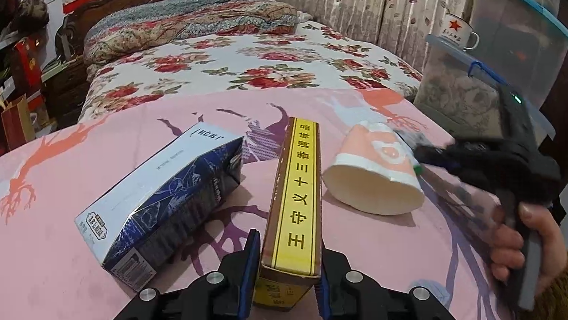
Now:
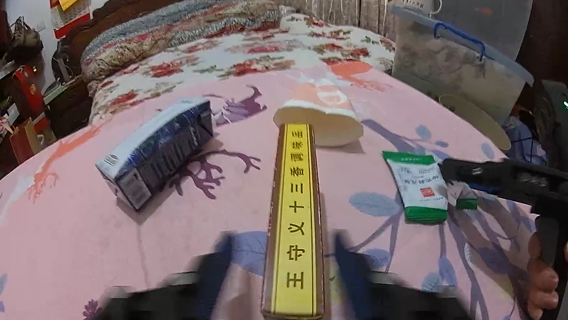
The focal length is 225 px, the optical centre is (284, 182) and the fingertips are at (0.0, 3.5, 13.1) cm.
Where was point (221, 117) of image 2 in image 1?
[246, 150]
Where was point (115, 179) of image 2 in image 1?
[104, 265]
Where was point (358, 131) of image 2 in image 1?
[418, 202]
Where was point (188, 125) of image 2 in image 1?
[210, 177]
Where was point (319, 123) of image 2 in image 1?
[376, 187]
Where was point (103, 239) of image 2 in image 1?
[94, 319]
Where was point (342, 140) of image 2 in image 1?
[397, 210]
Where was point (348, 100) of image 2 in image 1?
[406, 157]
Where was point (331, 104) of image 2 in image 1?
[391, 162]
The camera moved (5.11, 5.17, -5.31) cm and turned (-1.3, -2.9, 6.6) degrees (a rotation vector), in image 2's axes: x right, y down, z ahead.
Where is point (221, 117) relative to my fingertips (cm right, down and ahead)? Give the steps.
Same point in image 1: (246, 150)
Lens distortion: too large to triangulate
Depth by eye ≈ 28.4 cm
Right of the camera ≈ -8.4 cm
Down from the camera ≈ -8.6 cm
From the fingertips = (right, down, depth) - fingertips = (-8.4, -8.6, 28.4) - (0.0, 3.5, 13.1) = (-8.4, -12.1, 15.3) cm
Between the fingers? no
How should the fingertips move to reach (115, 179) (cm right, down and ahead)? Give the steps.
Same point in image 1: (104, 265)
Lens distortion: too large to triangulate
Depth by eye ≈ 13.9 cm
Right of the camera ≈ -13.2 cm
Down from the camera ≈ -0.2 cm
From the fingertips = (right, down, depth) - fingertips = (-13.2, -0.2, 13.9) - (0.0, 3.5, 13.1) = (-13.2, -3.7, 0.8) cm
Between the fingers? no
